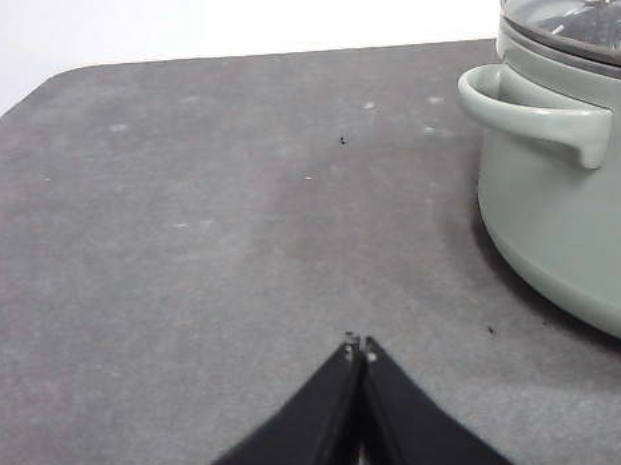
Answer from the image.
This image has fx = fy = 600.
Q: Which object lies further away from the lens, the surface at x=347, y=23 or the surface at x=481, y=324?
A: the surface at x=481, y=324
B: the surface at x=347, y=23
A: B
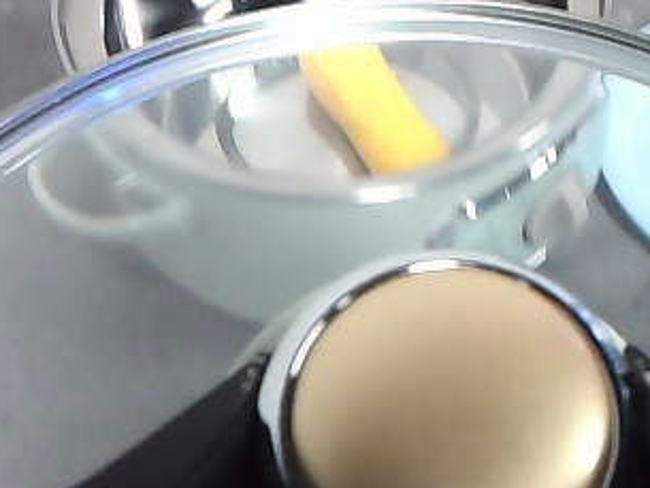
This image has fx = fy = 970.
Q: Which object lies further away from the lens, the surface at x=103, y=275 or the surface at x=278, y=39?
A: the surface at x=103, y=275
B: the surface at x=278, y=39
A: A
